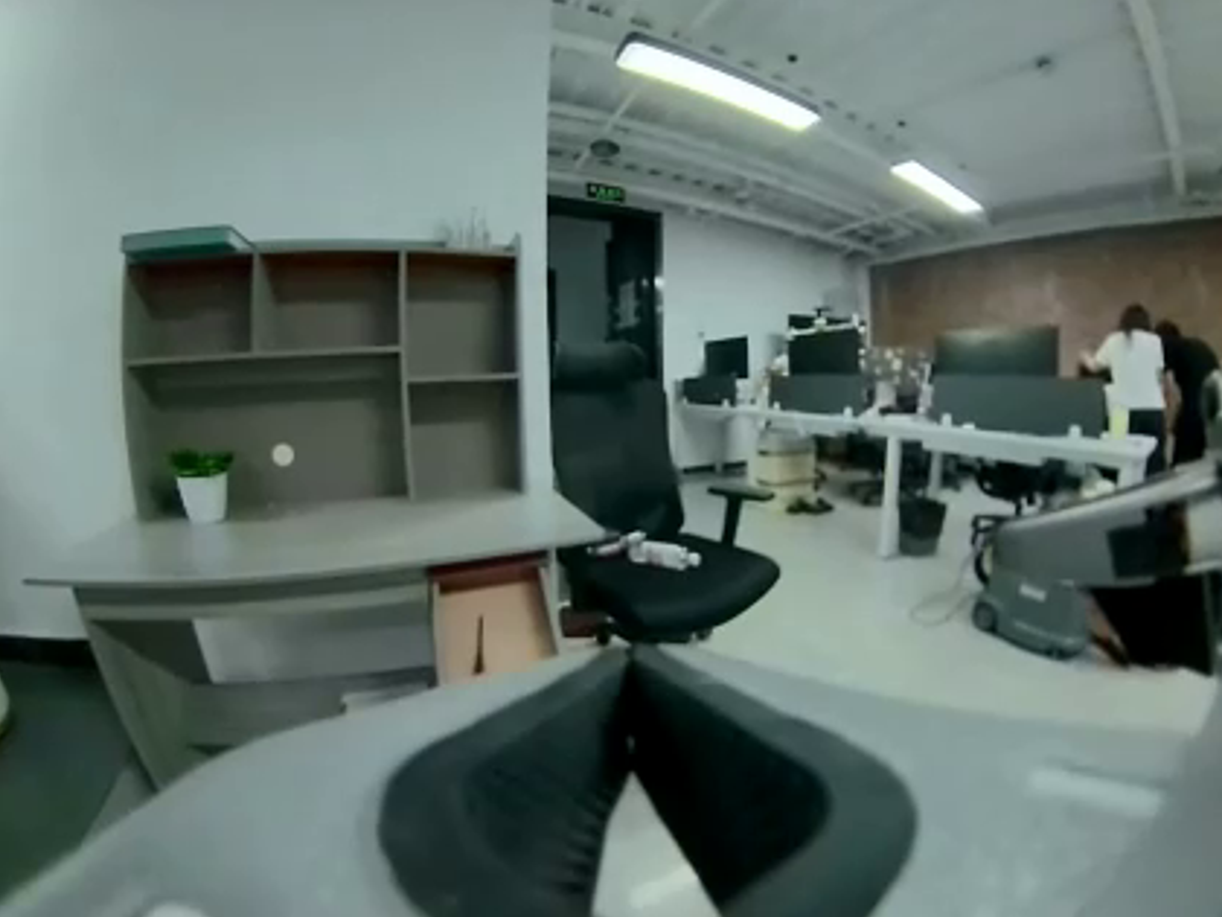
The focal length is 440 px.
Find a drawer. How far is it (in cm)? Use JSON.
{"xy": [493, 615], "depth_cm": 69.8}
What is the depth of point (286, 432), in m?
0.858
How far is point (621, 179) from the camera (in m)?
3.296
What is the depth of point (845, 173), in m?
3.096
